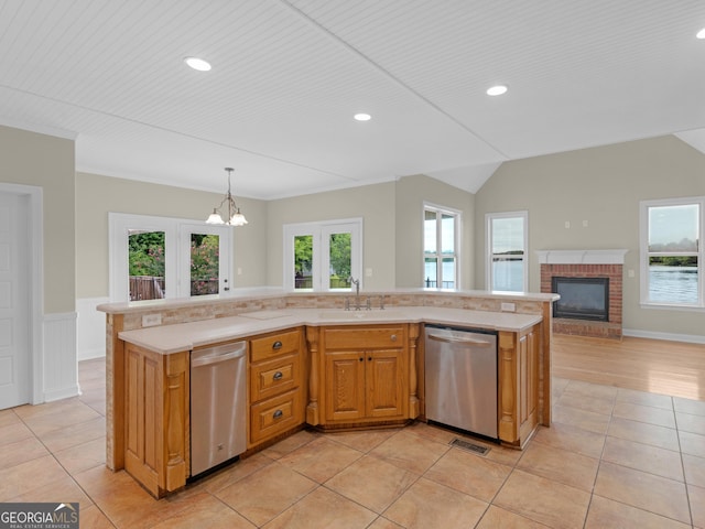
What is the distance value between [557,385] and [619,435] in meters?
1.20

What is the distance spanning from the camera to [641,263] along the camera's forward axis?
6.57 metres

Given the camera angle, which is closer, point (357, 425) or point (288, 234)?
point (357, 425)

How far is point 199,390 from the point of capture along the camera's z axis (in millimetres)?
2293

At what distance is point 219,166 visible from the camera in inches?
200

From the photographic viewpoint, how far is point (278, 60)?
92.9 inches

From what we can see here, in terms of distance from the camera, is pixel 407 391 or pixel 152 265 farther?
pixel 152 265

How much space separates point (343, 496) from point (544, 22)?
2.84m

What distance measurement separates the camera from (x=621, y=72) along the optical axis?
2.48m

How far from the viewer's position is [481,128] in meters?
3.62

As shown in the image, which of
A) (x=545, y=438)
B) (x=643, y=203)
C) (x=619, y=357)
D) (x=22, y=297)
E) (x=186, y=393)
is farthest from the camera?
(x=643, y=203)

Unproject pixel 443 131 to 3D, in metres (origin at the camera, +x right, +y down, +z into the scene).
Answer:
(0.90, -1.31, 3.73)

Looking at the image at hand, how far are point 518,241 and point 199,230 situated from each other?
630 cm

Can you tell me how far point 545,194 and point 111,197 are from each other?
760 centimetres

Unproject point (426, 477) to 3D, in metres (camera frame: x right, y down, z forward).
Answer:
(0.47, 1.34, 2.38)

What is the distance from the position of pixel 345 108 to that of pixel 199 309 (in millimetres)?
2001

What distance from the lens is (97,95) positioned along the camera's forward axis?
114 inches

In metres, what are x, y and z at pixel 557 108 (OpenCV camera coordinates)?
(1.70, -1.29, 3.12)

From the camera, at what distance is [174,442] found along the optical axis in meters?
2.17

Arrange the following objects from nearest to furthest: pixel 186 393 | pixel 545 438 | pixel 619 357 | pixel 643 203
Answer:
pixel 186 393 → pixel 545 438 → pixel 619 357 → pixel 643 203

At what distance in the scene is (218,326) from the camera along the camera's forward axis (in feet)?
8.86

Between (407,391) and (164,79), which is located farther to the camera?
(407,391)

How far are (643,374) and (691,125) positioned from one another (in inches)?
111
